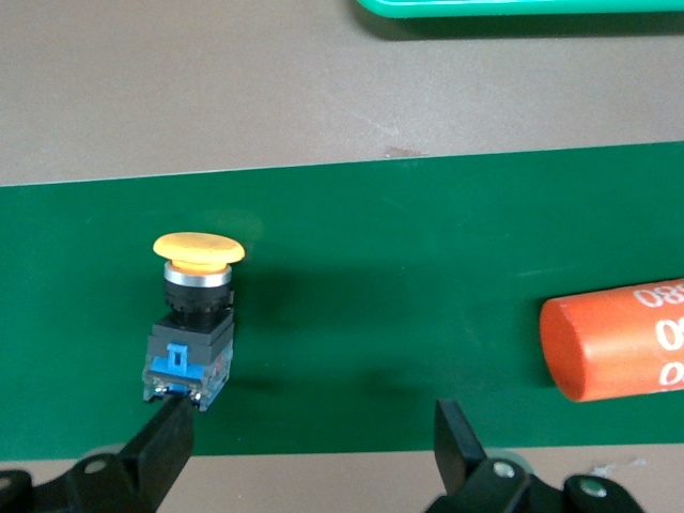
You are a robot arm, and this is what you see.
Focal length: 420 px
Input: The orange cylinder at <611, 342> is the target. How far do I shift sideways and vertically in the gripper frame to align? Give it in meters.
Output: 0.122 meters right, then 0.024 meters up.
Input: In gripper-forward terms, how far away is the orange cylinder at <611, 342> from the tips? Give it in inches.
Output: About 0.4 inches.
